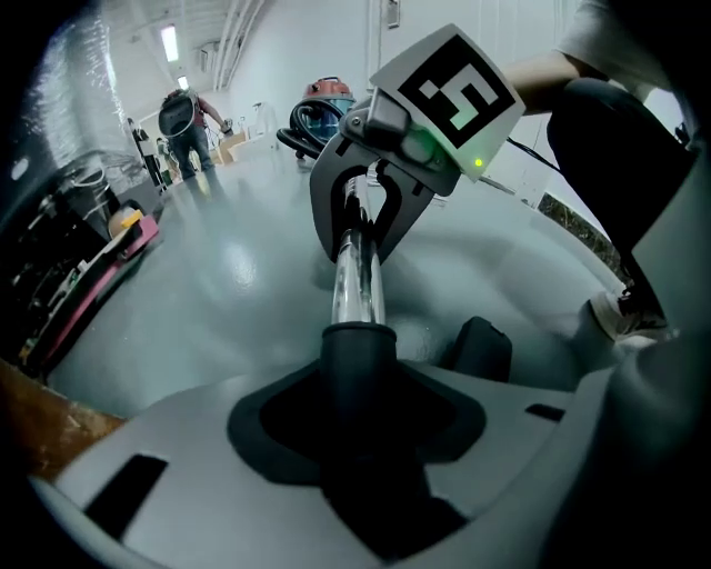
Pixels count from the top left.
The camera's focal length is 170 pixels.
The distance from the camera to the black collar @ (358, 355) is nine centimetres.
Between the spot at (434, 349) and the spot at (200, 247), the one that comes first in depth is the spot at (434, 349).
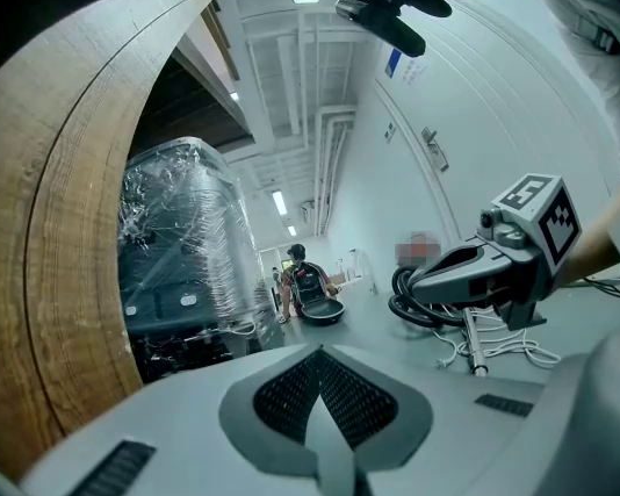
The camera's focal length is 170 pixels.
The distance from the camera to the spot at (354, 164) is two hundred fifty-six centimetres.
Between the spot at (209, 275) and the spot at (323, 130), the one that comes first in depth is the spot at (209, 275).
